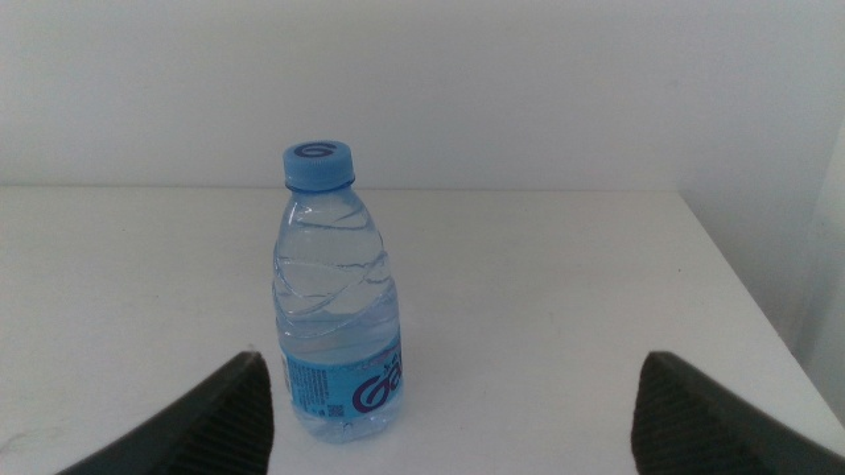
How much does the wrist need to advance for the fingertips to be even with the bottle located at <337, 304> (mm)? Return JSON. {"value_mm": 157}
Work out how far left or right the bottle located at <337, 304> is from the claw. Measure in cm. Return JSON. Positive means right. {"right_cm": -4.7}
